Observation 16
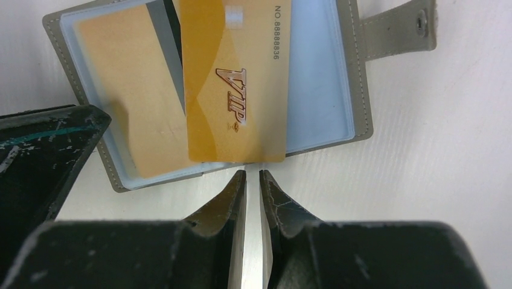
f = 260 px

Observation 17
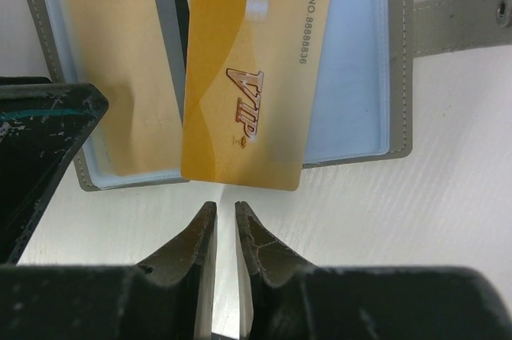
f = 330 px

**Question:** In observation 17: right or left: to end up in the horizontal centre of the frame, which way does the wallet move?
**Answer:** Right

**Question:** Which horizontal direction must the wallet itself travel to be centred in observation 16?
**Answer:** Left

